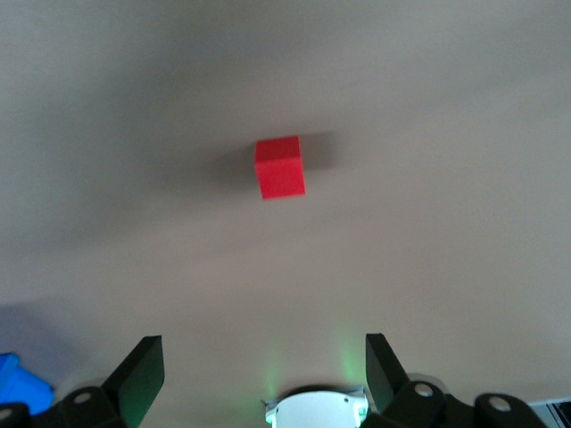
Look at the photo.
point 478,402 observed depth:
0.098 meters.
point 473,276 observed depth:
0.411 meters.
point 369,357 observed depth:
0.142 meters.
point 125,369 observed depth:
0.120 meters.
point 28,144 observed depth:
0.282 meters.
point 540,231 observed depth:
0.364 meters.
